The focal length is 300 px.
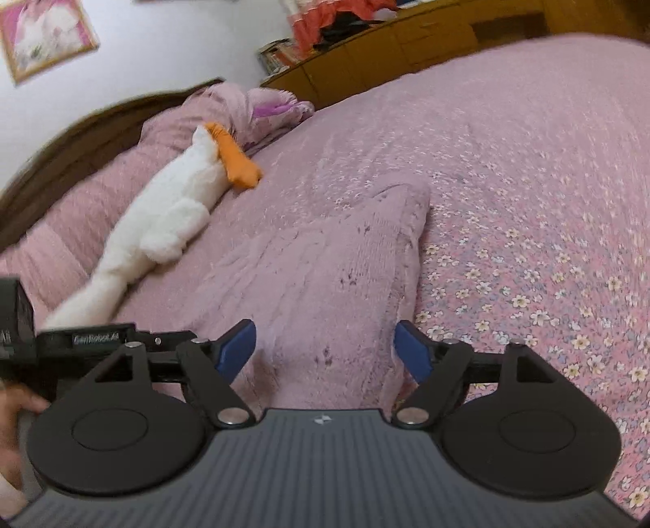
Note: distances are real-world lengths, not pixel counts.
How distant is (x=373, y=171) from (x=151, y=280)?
0.540 m

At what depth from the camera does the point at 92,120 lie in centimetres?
101.5

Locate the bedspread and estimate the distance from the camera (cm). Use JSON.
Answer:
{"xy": [528, 202], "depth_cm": 22.5}

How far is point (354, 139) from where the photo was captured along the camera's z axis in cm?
64.9

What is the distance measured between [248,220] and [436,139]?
37.5cm

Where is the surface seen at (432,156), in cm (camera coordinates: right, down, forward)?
(15.2, -14.0, 39.9)

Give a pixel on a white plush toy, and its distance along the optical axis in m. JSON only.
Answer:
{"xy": [162, 219], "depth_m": 0.633}

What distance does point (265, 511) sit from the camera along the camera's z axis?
33 millimetres

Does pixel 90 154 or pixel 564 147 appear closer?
pixel 564 147

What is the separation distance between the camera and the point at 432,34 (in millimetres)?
1579

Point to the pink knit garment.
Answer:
(325, 276)

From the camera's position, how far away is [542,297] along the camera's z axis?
0.155 meters

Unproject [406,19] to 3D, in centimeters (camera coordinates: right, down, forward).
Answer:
(55.5, -162.3, 157.3)

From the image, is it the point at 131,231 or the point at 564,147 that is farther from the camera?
the point at 131,231

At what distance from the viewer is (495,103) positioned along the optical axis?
17.44 inches

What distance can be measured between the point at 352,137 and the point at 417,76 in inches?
28.15

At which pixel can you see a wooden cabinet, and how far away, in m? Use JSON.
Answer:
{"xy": [386, 44], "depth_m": 1.732}

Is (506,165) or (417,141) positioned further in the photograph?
(417,141)

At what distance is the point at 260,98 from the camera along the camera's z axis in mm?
1248

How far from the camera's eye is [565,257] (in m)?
0.165

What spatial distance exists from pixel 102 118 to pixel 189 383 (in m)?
1.617
